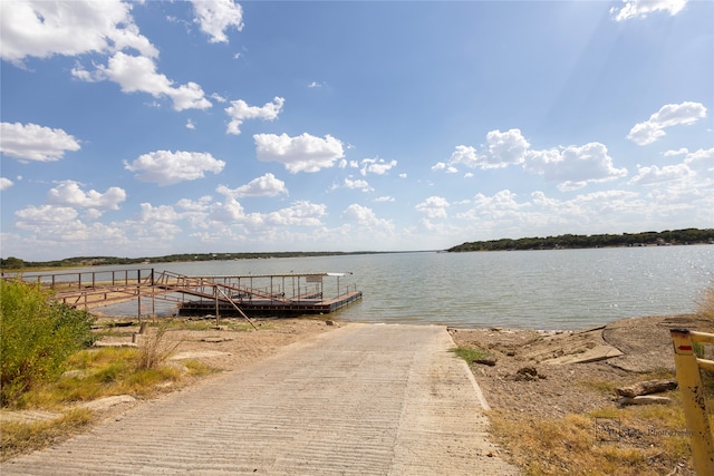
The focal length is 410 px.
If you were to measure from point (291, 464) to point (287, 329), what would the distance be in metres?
19.1

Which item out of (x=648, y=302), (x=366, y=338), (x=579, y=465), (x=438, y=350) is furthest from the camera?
(x=648, y=302)

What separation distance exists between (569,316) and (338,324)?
15.7m

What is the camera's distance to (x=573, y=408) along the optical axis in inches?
288

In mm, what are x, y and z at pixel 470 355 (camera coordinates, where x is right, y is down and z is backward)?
(3439, 3558, -12453)

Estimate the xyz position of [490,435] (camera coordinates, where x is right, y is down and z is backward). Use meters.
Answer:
(1.82, 2.69, -5.59)

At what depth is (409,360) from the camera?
448 inches

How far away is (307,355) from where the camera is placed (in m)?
13.0

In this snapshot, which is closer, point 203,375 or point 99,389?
point 99,389

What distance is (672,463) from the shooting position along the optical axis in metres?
4.68

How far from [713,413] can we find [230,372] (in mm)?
9691

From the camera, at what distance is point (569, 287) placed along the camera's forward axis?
44.0 meters

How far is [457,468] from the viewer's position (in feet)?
15.2

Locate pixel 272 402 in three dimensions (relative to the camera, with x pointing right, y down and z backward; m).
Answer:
(-1.52, 2.98, -7.39)

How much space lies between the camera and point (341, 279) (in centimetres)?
7788

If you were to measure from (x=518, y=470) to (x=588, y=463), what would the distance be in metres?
0.91

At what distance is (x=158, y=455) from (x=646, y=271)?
70.7m

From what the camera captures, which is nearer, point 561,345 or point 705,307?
point 705,307

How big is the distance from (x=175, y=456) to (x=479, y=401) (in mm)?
4903

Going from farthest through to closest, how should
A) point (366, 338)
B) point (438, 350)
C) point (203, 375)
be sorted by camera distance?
point (366, 338), point (438, 350), point (203, 375)

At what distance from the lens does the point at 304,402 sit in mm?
7336

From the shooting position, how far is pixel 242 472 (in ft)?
15.2
